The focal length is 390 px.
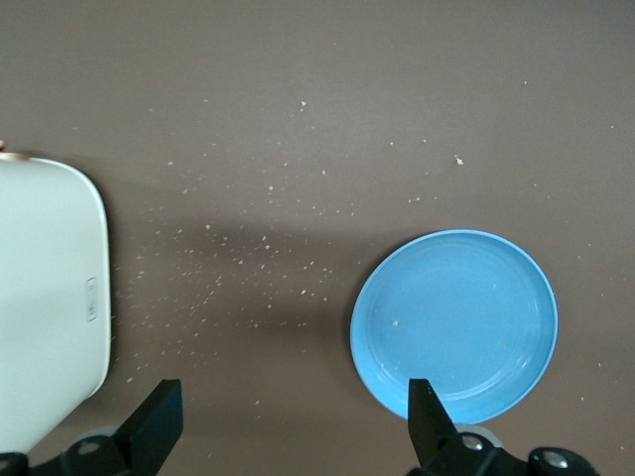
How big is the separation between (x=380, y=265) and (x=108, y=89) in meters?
0.290

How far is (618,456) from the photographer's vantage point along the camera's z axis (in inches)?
16.54

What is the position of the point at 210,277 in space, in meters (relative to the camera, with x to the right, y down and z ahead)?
(-0.106, 0.034, 0.372)

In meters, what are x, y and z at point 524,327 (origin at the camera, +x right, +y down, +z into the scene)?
(0.201, 0.085, 0.378)

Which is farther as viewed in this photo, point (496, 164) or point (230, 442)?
point (230, 442)

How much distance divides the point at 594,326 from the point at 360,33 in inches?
14.72

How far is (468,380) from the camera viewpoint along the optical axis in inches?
15.33

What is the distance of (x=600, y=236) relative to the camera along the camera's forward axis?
1.243 feet

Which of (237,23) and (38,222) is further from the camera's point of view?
(237,23)

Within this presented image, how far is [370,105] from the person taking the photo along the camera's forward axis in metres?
0.351

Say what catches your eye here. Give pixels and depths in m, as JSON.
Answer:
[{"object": "white toaster", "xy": [45, 297], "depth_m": 0.269}, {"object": "blue plate", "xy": [456, 323], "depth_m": 0.381}]

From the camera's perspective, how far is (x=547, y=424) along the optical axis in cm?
41.2

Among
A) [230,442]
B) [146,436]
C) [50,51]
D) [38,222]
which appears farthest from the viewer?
[230,442]

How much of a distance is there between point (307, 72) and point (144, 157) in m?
0.167

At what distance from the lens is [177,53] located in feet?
1.109

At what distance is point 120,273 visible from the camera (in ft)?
1.209

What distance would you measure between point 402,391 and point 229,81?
1.115 feet

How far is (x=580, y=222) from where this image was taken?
37.6cm
